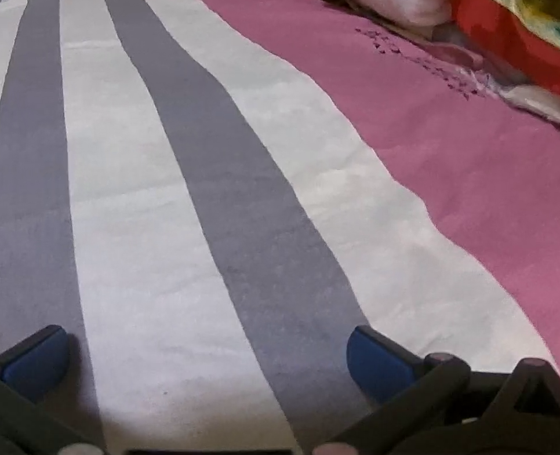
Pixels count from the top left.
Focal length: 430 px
The surface at [17, 288] is how far from the surface at [10, 201]? (in cm) Leave out the unit.
6
So how far away from us is the surface at [229, 389] in this picture? (in cm) Leave out the unit.
12
Give an estimate of the distance between the surface at [150, 56] and the surface at [109, 84]. (in cm) Leave out the unit.
6
What's the distance from my viewpoint to the surface at [371, 288]? (in cm) Leave out the unit.
16
Depth estimate for the surface at [17, 288], please. (in cm) Leave out the unit.
14
